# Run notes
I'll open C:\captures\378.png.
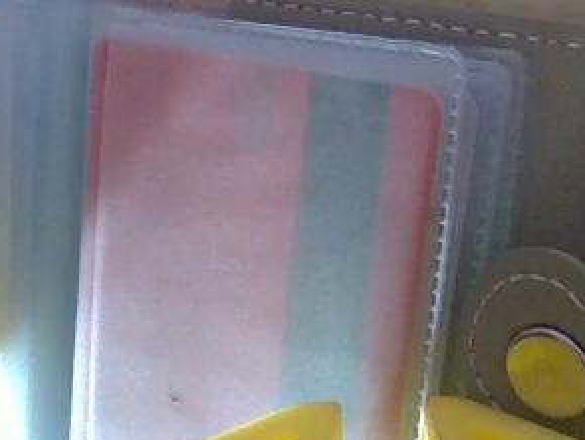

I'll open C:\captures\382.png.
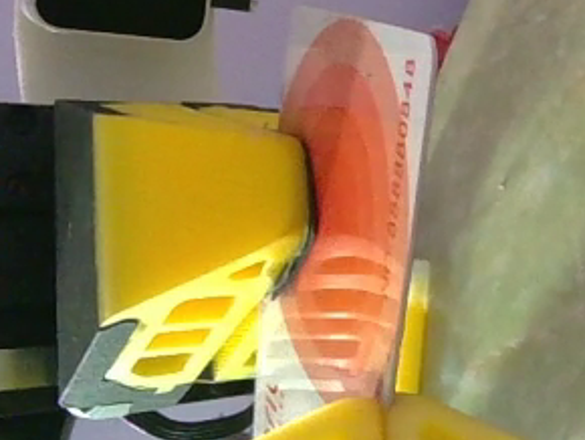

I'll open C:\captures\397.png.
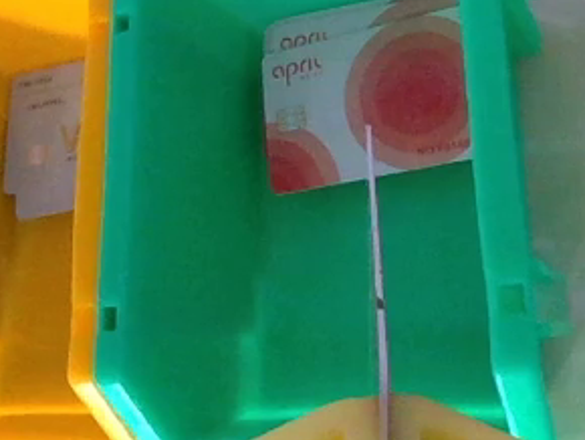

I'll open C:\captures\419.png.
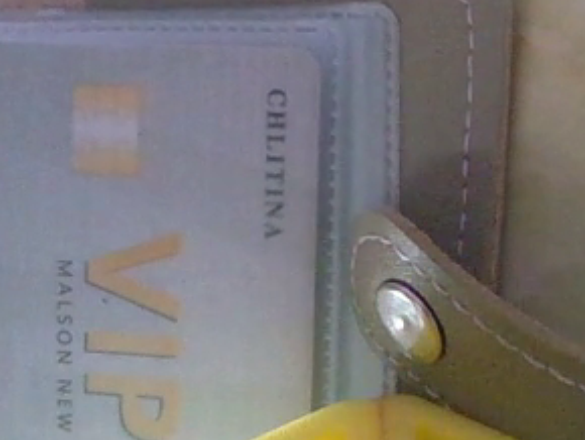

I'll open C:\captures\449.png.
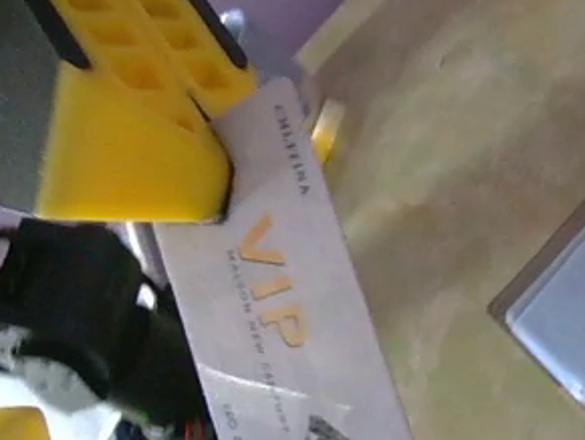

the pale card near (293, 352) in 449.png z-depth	159 mm
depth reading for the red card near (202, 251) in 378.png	117 mm
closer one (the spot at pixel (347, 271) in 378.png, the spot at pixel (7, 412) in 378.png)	the spot at pixel (347, 271) in 378.png
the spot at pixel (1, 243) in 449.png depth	435 mm
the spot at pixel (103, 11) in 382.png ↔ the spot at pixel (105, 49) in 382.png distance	9 mm
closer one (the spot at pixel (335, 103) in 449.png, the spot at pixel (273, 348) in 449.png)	the spot at pixel (273, 348) in 449.png
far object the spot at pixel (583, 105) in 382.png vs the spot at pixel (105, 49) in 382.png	the spot at pixel (583, 105) in 382.png
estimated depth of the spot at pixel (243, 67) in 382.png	713 mm
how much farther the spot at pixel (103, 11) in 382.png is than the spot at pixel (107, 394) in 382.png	32 mm
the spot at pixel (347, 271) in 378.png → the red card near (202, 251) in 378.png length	24 mm
